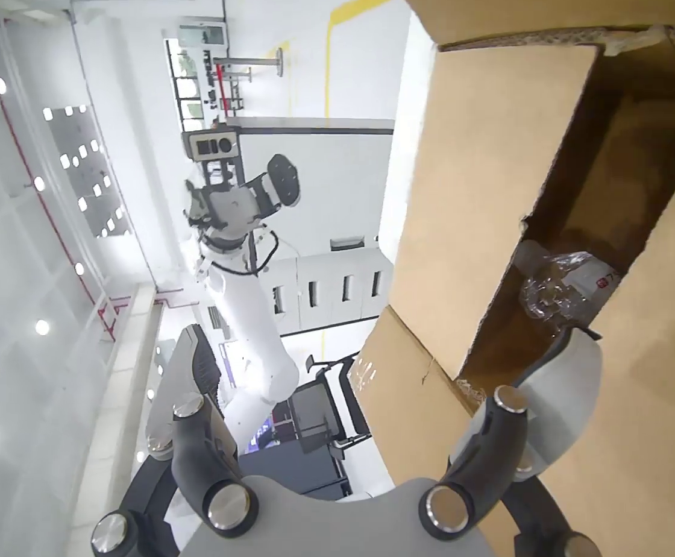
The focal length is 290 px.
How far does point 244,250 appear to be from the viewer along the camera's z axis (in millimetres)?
460

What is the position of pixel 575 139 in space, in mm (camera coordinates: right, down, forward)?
(221, -128, 260)

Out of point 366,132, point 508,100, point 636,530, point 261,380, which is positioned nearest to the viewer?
point 636,530

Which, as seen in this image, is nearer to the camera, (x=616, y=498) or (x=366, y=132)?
(x=616, y=498)

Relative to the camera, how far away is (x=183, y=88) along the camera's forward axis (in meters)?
4.217

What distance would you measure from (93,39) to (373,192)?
520.0cm

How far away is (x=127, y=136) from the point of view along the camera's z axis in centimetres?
433.1

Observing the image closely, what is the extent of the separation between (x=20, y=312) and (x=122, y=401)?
70.45 inches

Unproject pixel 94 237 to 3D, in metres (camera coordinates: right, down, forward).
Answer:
(-4.136, -0.654, 4.870)

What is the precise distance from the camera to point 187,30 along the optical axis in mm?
3918

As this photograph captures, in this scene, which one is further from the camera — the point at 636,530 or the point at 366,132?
the point at 366,132

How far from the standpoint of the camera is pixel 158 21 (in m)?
3.818

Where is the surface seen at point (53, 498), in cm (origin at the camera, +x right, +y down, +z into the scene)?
(-348.4, 268.7, 319.6)

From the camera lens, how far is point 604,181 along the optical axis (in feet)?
0.819

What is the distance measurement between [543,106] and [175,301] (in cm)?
628.8

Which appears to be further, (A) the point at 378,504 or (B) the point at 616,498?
(B) the point at 616,498

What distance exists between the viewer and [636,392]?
4.33 inches

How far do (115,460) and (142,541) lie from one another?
5.210m

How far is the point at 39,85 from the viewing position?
3761 millimetres

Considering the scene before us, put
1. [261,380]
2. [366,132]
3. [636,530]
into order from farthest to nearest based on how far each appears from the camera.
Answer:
[366,132], [261,380], [636,530]

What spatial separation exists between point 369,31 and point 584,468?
7.449ft

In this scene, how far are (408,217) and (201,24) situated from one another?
5.361m

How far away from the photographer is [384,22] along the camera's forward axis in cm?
160.8
